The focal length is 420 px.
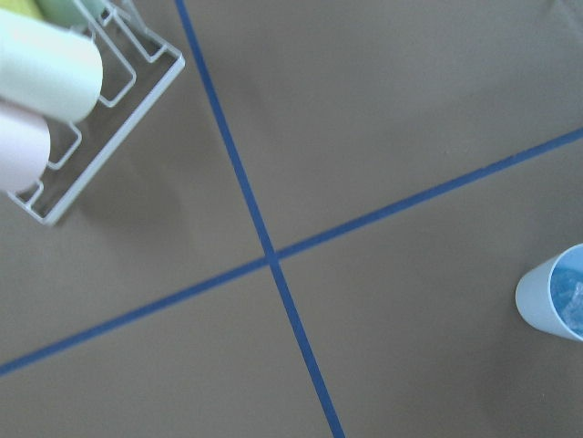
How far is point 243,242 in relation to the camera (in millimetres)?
432

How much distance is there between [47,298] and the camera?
0.43 metres

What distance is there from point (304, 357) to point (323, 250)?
104mm

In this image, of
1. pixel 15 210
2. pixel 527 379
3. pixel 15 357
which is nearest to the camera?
pixel 527 379

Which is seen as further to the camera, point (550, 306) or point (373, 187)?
point (373, 187)

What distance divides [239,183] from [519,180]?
0.941ft

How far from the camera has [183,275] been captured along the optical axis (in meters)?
0.43

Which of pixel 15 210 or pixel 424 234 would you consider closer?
pixel 424 234

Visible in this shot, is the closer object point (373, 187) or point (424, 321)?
point (424, 321)

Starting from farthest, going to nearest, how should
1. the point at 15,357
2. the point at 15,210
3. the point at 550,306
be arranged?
the point at 15,210
the point at 15,357
the point at 550,306

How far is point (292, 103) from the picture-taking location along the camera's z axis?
1.517 feet

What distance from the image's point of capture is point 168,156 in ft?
1.50

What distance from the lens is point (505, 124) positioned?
0.44 meters

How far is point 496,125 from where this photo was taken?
0.44 metres

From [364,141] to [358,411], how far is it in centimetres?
26.6

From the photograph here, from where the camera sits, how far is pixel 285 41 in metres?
0.48

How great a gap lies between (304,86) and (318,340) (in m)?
0.27

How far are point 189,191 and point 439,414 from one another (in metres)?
0.33

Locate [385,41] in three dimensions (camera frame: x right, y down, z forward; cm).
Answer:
(10.5, -20.0, 47.2)

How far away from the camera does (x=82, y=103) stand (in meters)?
0.37

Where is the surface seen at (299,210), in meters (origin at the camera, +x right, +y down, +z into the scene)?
(0.007, -0.011, 0.436)

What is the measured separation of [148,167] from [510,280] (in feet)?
1.27

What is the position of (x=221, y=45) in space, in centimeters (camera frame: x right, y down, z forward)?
(-8.0, -20.1, 48.3)
